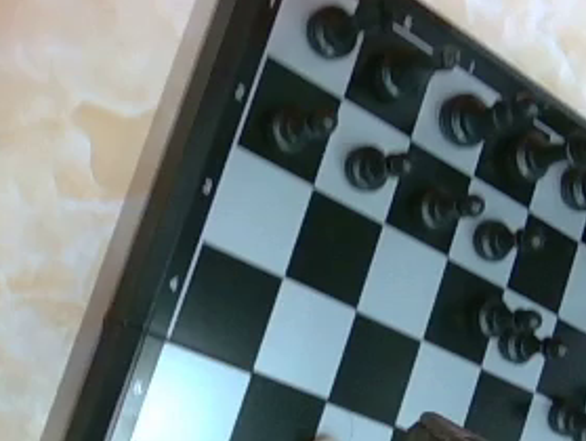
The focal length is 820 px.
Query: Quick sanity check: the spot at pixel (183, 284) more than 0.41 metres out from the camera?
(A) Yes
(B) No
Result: B
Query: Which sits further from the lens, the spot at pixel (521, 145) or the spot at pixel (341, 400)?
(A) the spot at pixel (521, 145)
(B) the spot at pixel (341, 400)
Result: A
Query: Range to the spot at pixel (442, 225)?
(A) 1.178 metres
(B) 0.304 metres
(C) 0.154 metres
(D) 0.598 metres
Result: B
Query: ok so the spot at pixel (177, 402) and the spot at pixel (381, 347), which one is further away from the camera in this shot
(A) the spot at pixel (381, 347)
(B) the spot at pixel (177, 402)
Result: A
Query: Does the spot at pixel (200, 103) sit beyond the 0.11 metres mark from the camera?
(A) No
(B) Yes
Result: B
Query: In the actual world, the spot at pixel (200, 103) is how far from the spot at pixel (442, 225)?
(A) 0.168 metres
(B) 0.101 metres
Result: B
